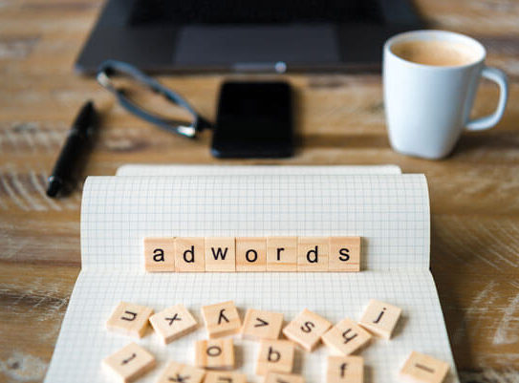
The distance between the lens and the black pen seen at <73, 150> is 71.4 cm.
The distance between the lens and the eyeglasses seen at <156, 89> is 79.6 cm.
The distance between the lens and the white ceramic mug seen at <435, 96> is 66.6 cm.
The distance between the lens and the laptop trackpad seen at <255, 45> is 84.1 cm.
The distance between the lens and the grid pattern paper seen at <256, 215> is 59.5 cm.
The distance between the lens and the smartphone seen at <253, 120> is 73.0 cm.
